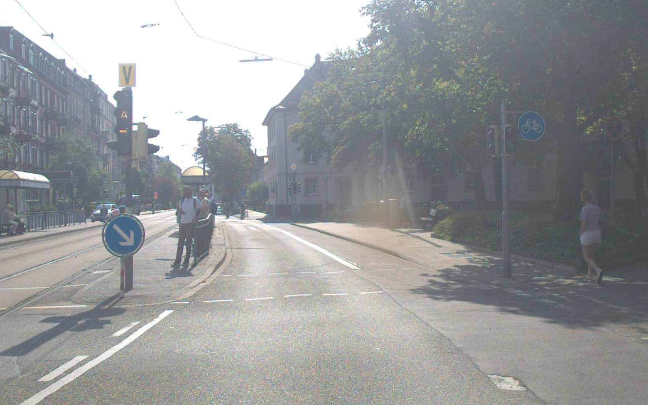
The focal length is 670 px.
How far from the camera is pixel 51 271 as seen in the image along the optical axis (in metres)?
15.3

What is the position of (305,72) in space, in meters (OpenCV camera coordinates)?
(-2.10, -14.30, 76.97)

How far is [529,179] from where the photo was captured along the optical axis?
183 feet

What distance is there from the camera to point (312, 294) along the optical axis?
11261 mm

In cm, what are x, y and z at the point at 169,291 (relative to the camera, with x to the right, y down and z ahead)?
(-261, 143, 1123)

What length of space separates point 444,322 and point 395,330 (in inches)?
33.1

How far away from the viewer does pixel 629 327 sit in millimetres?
8166

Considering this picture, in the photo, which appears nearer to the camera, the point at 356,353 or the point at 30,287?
the point at 356,353

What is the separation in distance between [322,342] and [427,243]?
601 inches

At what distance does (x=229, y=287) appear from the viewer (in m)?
12.3

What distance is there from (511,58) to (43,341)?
563 inches

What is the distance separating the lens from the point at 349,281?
13318mm

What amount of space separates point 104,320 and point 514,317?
17.8 feet

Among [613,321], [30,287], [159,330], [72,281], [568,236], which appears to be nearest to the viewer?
[159,330]

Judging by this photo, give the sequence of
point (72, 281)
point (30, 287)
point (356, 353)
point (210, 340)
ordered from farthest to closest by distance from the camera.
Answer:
point (72, 281)
point (30, 287)
point (210, 340)
point (356, 353)

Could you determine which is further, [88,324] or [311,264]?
[311,264]

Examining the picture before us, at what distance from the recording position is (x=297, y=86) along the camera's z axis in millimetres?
69380

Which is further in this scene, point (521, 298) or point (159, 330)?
point (521, 298)

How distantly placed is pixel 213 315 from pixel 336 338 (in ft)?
7.56

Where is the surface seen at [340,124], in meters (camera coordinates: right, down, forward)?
(1.39, -6.27, 56.49)

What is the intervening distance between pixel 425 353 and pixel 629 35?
15156mm

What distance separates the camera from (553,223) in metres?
19.2

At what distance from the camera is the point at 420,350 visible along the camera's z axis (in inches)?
276
